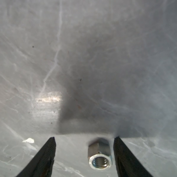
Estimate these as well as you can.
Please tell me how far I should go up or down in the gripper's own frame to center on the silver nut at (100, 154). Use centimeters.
down: 1.1
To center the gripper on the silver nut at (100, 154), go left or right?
right
